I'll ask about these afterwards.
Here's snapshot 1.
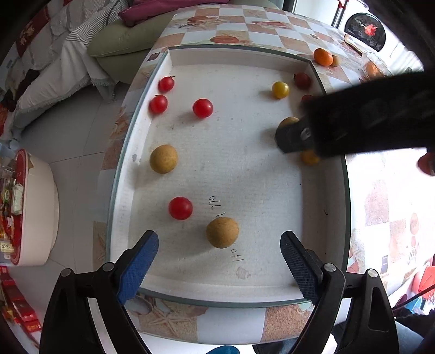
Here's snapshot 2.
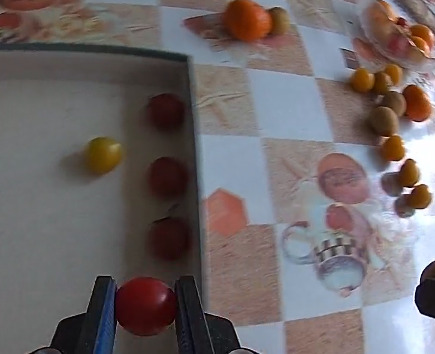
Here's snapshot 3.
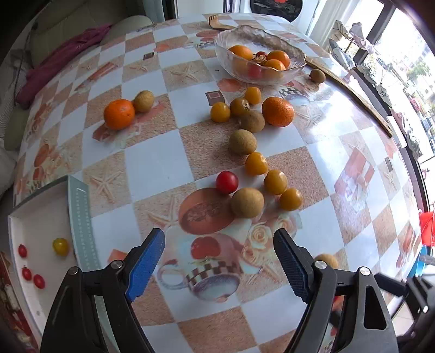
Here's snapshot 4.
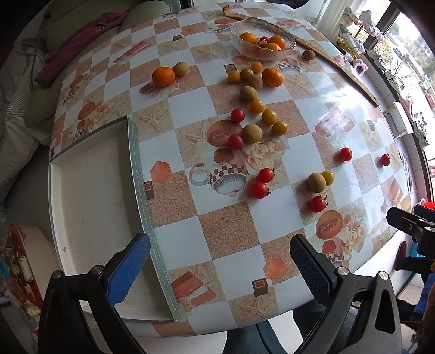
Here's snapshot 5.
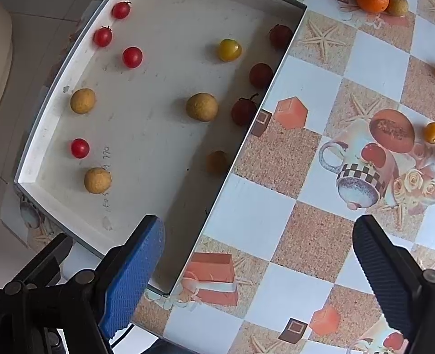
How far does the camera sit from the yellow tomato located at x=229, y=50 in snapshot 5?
The camera is 239 mm from the yellow tomato located at x=229, y=50 in snapshot 5.
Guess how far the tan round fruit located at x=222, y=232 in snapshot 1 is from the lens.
Close to 124 mm.
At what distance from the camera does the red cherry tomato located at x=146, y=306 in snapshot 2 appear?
Depth: 109 mm.
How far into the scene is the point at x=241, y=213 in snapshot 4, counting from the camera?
Estimated at 215 mm.
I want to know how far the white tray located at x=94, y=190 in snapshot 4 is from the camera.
Estimated at 219 mm.
